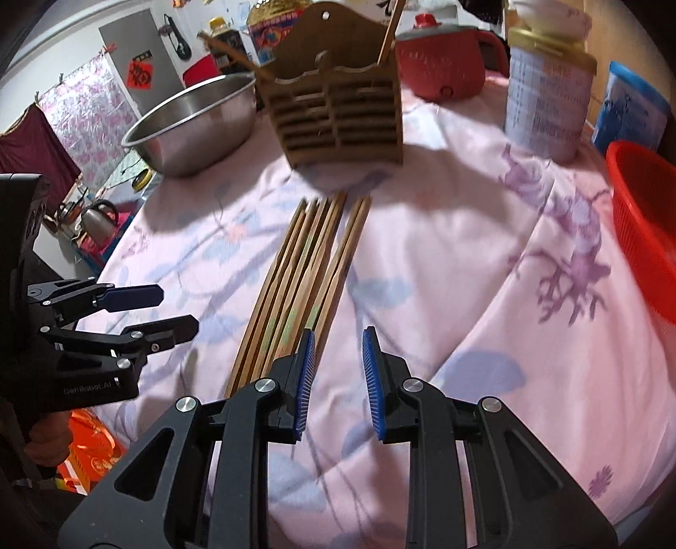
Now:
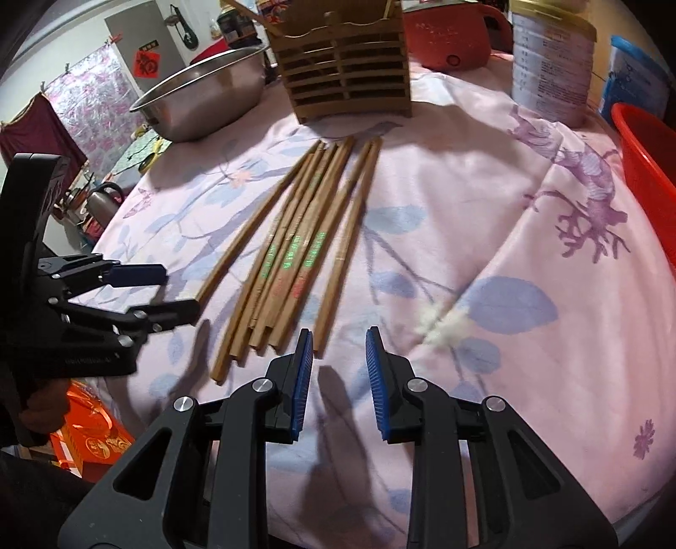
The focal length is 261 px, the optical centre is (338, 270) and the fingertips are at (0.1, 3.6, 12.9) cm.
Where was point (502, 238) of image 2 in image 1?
[482, 309]
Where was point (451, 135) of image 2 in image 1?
[440, 188]
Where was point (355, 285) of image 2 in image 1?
[346, 360]
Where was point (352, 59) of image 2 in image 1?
[344, 106]
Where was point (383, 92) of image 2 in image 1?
[374, 142]
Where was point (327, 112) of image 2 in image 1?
[319, 159]
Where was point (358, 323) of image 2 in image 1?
[349, 394]
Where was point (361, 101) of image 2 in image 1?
[353, 150]
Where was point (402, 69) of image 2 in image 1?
[395, 116]
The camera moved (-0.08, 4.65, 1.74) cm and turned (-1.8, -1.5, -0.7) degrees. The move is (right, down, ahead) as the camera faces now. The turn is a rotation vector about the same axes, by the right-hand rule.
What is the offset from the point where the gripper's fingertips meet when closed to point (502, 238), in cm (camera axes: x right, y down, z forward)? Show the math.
Same point in image 1: (482, 309)
Lens distortion: too large to triangulate
Depth by eye ≈ 14.7 cm
Right of the camera ≈ 10.9 cm
Down from the camera ≈ -2.1 cm
Offset = (right, down, depth) - fingertips = (10.9, -2.1, 14.7) - (0.1, 3.6, 12.9) = (10.8, -5.7, 1.8) cm
Is that point where the fingertips would close? no
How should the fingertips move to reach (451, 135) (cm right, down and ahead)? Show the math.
Same point in image 1: (440, 188)
Lens distortion: too large to triangulate
Depth by eye ≈ 21.7 cm
Right of the camera ≈ 11.2 cm
Down from the camera ≈ -13.4 cm
Offset = (right, down, depth) - fingertips = (11.2, -13.4, 21.7) - (0.1, 3.6, 12.9) = (11.1, -17.0, 8.8) cm
Is that point where the fingertips would close? no
